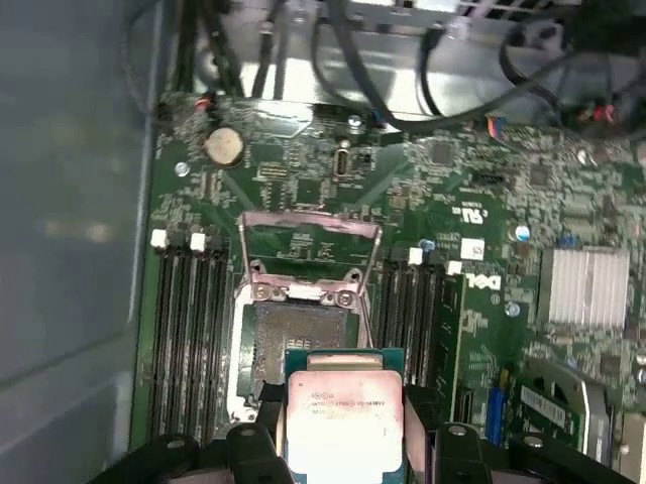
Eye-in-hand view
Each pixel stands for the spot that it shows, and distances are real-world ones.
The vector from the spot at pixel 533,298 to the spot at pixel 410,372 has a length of 8.4 cm.
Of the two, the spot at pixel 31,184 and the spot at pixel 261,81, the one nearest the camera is the spot at pixel 31,184.
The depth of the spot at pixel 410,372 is 22.6 cm.
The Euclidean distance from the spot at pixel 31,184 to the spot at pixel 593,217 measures 27.6 cm.
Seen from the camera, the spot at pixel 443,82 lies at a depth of 24.4 cm.
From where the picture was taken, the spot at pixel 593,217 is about 23.3 cm away.
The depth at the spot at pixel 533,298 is 23.2 cm.
